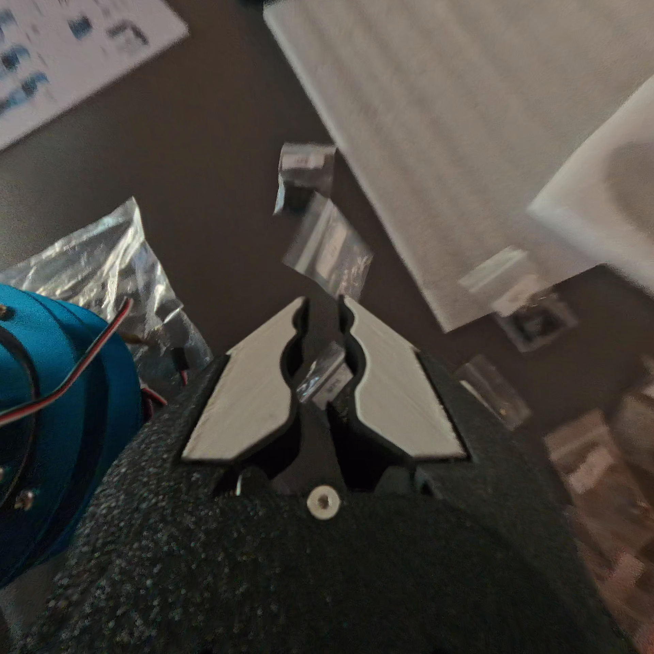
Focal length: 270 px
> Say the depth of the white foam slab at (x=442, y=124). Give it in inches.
7.7
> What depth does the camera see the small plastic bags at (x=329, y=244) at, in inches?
7.3
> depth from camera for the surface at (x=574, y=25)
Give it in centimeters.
20.5
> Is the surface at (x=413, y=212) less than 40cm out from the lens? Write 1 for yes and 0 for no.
1
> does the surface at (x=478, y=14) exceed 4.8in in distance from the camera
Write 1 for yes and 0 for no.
1
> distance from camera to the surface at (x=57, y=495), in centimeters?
9.3
